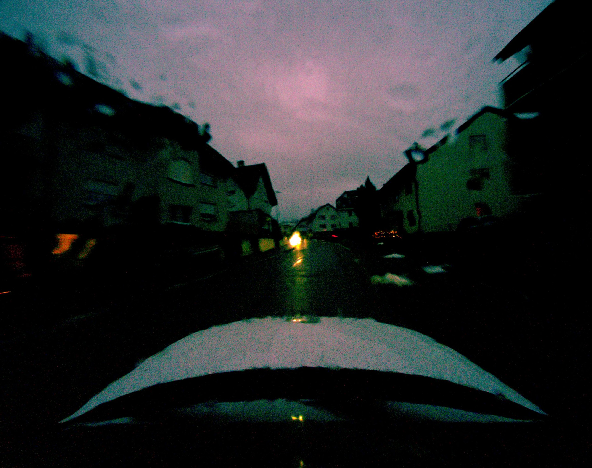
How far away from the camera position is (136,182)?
41.9 ft

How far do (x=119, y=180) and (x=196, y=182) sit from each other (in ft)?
13.4

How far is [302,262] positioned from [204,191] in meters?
10.2

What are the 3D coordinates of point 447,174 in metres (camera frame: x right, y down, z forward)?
(12.02, -4.62, 18.01)

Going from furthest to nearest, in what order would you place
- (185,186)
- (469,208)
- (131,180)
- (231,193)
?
1. (231,193)
2. (469,208)
3. (185,186)
4. (131,180)

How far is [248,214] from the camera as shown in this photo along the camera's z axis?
23.8m

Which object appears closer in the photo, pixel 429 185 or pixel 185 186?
pixel 185 186

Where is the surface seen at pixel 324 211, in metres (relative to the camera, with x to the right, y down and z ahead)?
(7.87, -6.88, 71.38)

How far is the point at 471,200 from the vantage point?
58.2ft

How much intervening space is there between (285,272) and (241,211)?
53.3ft

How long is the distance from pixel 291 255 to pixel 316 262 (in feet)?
17.9

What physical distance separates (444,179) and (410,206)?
3328 millimetres

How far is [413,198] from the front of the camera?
19.2m

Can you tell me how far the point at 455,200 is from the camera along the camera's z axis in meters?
17.9

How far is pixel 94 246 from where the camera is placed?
35.2 ft

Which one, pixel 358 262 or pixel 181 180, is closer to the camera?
pixel 358 262

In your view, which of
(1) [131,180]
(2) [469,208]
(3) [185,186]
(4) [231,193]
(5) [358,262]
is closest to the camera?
(5) [358,262]

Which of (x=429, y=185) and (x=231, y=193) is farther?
(x=231, y=193)

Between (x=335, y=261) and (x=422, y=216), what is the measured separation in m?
10.2

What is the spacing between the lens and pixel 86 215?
10.6 metres

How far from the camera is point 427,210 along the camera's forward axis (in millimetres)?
17998

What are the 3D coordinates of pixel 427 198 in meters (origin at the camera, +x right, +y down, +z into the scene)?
(10.37, -2.70, 18.03)

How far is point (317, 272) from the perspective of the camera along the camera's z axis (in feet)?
30.1
